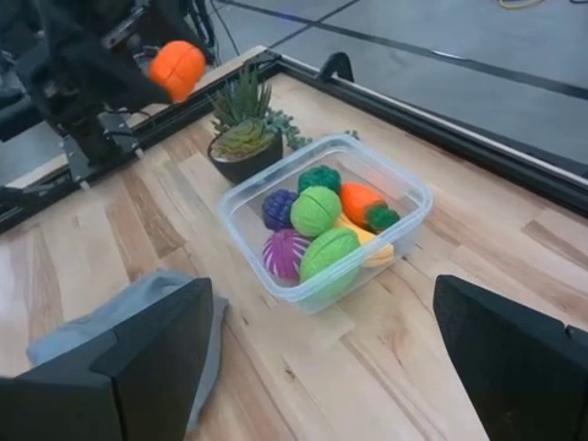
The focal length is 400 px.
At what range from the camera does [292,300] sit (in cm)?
32.2

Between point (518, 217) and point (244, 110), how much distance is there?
33.8cm

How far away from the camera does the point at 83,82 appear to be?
1.065 ft

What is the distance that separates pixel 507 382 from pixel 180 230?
487mm

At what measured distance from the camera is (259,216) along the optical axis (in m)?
0.490

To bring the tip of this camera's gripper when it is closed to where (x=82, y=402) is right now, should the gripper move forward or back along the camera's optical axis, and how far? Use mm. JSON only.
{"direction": "back", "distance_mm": 59}

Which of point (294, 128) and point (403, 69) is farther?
point (403, 69)

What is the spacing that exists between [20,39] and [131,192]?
26.7 cm

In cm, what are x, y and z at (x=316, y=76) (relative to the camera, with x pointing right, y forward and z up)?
(3.8, 67.0, 24.2)

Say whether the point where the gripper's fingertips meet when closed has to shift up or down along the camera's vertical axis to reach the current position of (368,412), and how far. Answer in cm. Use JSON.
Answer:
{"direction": "down", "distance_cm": 12.8}

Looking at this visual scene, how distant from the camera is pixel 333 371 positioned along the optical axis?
334mm

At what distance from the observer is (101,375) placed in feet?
0.188

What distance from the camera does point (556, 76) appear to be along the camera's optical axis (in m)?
1.969

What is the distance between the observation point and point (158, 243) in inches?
20.42

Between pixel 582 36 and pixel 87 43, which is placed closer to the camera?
pixel 87 43

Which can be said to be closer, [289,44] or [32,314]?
[32,314]

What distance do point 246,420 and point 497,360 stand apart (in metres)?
0.293

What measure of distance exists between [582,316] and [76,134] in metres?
0.710

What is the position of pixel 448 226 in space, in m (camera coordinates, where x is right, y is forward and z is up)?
(0.157, 0.406, -0.006)

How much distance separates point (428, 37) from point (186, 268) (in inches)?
106.48

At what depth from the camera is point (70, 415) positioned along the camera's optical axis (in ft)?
0.157

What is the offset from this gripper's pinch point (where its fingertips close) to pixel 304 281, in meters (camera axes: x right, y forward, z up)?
(0.001, 0.247, -0.035)

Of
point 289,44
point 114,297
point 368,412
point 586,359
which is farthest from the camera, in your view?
point 289,44

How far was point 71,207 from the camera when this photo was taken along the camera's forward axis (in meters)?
0.645

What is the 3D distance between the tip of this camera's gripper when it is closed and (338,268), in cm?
21.8

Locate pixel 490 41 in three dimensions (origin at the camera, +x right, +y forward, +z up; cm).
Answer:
(117.1, 238.1, 107.0)

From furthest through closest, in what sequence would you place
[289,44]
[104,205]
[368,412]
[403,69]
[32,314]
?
[289,44]
[403,69]
[104,205]
[32,314]
[368,412]
